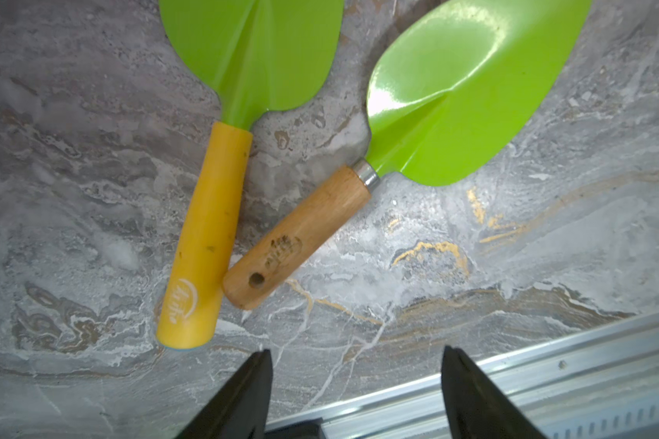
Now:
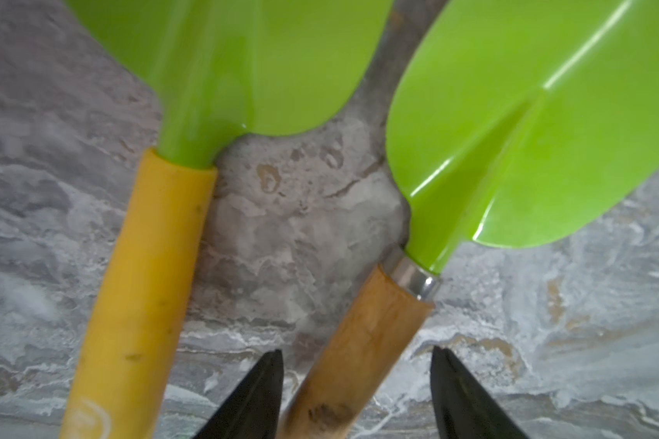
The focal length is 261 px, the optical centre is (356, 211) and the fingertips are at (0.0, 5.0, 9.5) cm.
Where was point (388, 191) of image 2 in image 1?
[355, 138]
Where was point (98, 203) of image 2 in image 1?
[175, 170]
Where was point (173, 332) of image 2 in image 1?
[231, 238]
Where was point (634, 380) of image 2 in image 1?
[550, 265]
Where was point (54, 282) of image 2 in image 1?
[139, 235]
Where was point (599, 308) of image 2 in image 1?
[506, 206]
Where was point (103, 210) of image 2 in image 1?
[178, 174]
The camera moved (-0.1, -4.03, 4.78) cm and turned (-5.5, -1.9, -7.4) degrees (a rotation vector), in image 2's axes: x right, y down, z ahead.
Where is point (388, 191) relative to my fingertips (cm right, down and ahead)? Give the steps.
Match in image 1: (355, 138)
Lens distortion: small, but non-square pixels can throw off triangulation
Estimated depth ≈ 8.0 cm
Right of the camera = (x − centre x) × depth / focal length = (388 − 356) × 8.0 / 261 = 1.0 cm
Down from the camera = (y − centre y) × depth / focal length = (191 − 211) × 8.0 / 261 = -0.6 cm
Offset = (right, down, depth) − fingertips = (1.0, -0.6, 8.0) − (0.0, 5.0, 9.5) = (1.0, -5.6, -1.5) cm
Is that point where the fingertips would close? no
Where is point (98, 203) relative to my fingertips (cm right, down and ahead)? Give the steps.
Match in image 1: (175, 170)
Lens distortion: small
Corrected for the turn = (175, 170) rotated by (5.5, 1.9, 7.4) degrees = (192, 122)
Disparity in x = 192 − 98 = 94 px
Pixels from centre = 192 − 356 = -164 px
Depth = (focal length × move right − pixels from centre × move ahead) / disparity = (261 × (-0.1) − (-164) × 4.78) / 94 = (-26.1 − (-783.92)) / 94 = 757.82 / 94 = 8.1 cm
Right of the camera = (x − centre x) × depth / focal length = (98 − 356) × 8.1 / 261 = -8.0 cm
Down from the camera = (y − centre y) × depth / focal length = (203 − 211) × 8.1 / 261 = -0.2 cm
Offset = (right, down, depth) − fingertips = (-8.0, -0.2, 8.1) − (0.0, 5.0, 9.5) = (-8.0, -5.2, -1.4) cm
Is that point where the fingertips would close? no
